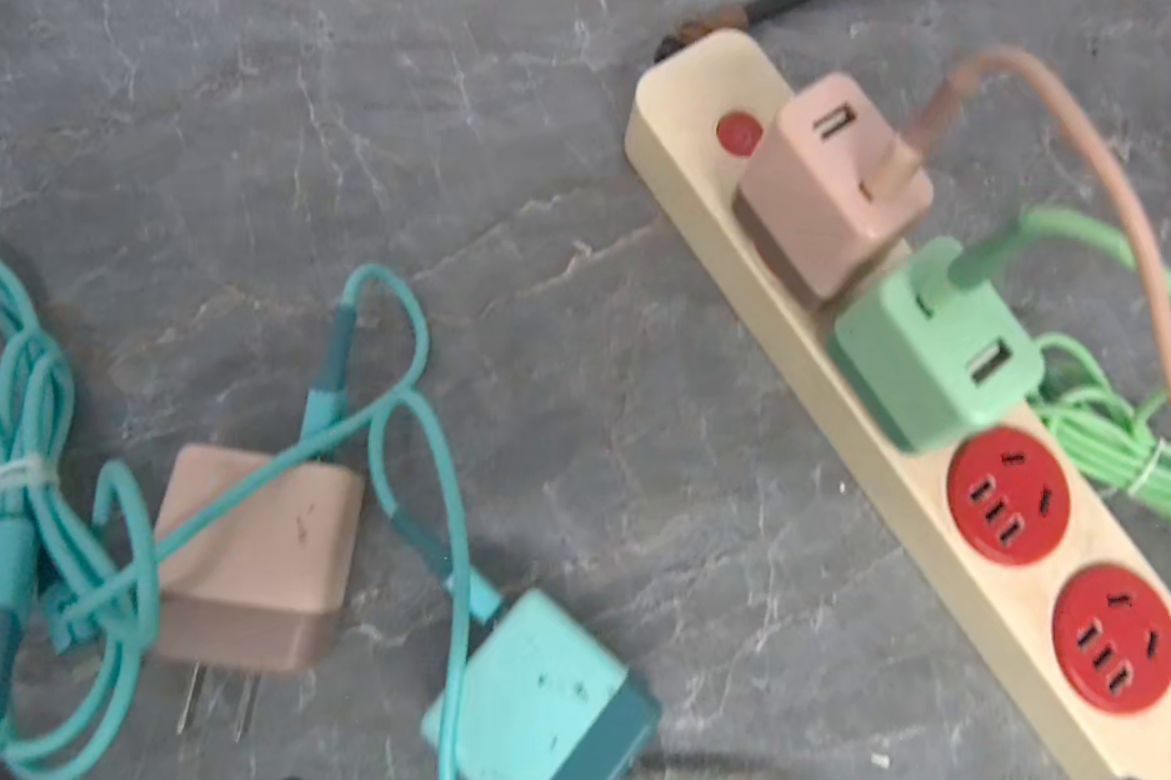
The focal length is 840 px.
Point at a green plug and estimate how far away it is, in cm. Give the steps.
Pixel: (932, 348)
Opposite edges: (878, 278), (989, 425)
Size in the image = sqrt((989 - 878)^2 + (425 - 278)^2) = 184 px
Physical size ≈ 4.0 cm
Depth = focal length * physical size / size in the image = 840 * 4.0 / 184 = 18.3 cm
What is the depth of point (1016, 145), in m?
0.307
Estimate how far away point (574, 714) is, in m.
0.202
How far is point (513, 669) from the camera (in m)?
0.204
